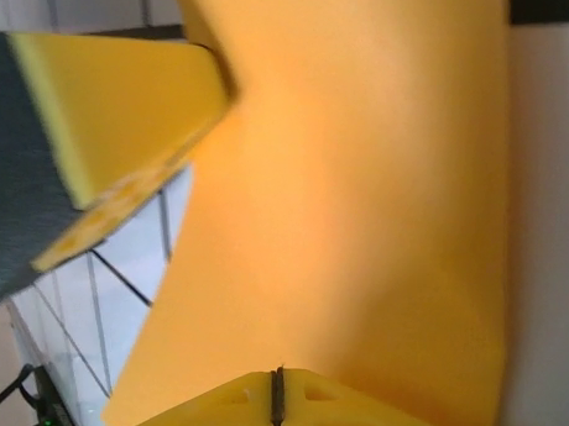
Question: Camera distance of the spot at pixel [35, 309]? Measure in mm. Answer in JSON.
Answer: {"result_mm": 450}

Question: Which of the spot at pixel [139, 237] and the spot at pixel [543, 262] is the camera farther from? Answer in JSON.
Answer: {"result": "spot at pixel [139, 237]"}

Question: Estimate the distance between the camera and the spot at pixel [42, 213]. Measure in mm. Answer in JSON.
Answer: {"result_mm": 95}

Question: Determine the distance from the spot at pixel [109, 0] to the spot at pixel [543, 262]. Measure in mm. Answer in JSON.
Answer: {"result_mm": 153}

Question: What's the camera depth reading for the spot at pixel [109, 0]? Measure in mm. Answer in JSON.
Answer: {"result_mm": 160}

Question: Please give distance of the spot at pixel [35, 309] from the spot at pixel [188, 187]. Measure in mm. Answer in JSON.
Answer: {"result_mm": 382}

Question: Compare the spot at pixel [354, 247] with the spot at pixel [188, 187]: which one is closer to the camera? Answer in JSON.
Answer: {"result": "spot at pixel [354, 247]"}

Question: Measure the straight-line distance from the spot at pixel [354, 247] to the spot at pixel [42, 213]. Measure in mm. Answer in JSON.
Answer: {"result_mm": 61}

